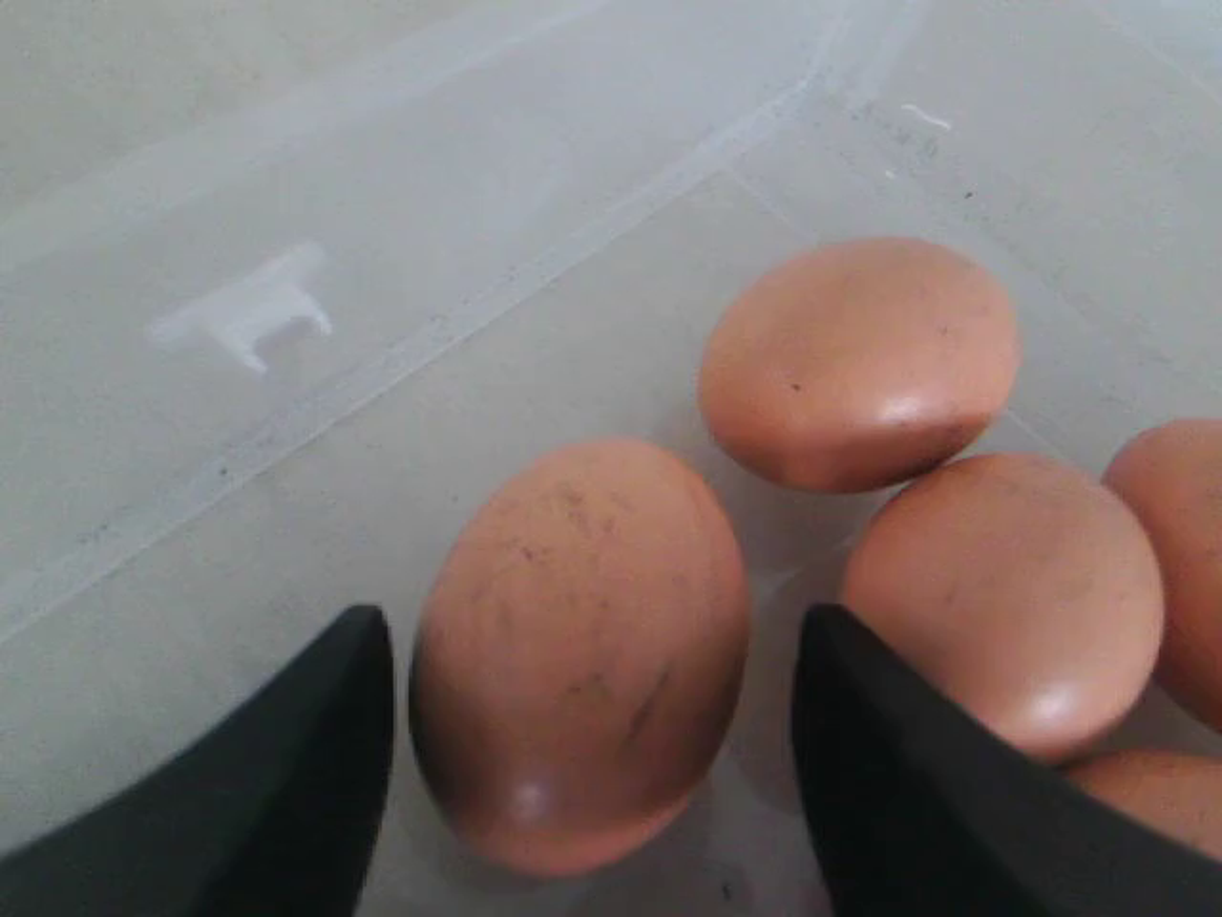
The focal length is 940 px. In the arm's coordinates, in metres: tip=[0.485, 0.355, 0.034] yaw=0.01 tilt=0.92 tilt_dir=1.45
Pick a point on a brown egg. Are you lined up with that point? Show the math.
Brown egg: pixel (583, 640)
Going straight down, the gripper lands at: (604, 667)
Gap right in the image ≈ -0.006 m
Gap up in the image ≈ -0.003 m
Image right, in the arm's axes = (cos(yaw), sin(yaw)) = (cos(0.01), sin(0.01)) = (1.000, 0.010)
Image up, in the arm's axes = (-sin(yaw), cos(yaw)) = (-0.010, 1.000)
Move = gap right · image right + gap up · image up = -0.006 · (1.000, 0.010) + (-0.003) · (-0.010, 1.000) = (-0.006, -0.003) m
New position = tip + move = (0.485, 0.355) + (-0.006, -0.003) = (0.479, 0.352) m
Distance to move = √((-0.006)² + (-0.003)²) = 0.007 m
Lined up (within 0.02 m)? 0.007 < 0.02, so yes
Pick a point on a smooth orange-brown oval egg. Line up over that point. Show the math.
Smooth orange-brown oval egg: pixel (1169, 791)
Going straight down, the gripper lands at: (604, 667)
Gap right in the image ≈ 0.069 m
Gap up in the image ≈ -0.014 m
Image right, in the arm's axes = (cos(yaw), sin(yaw)) = (cos(0.01), sin(0.01)) = (1.000, 0.010)
Image up, in the arm's axes = (-sin(yaw), cos(yaw)) = (-0.010, 1.000)
Move = gap right · image right + gap up · image up = 0.069 · (1.000, 0.010) + (-0.014) · (-0.010, 1.000) = (0.069, -0.013) m
New position = tip + move = (0.485, 0.355) + (0.069, -0.013) = (0.554, 0.342) m
Distance to move = √(0.069² + (-0.013)²) = 0.070 m
Lined up before the move (within 0.02 m)? 0.070 ≥ 0.02, so no
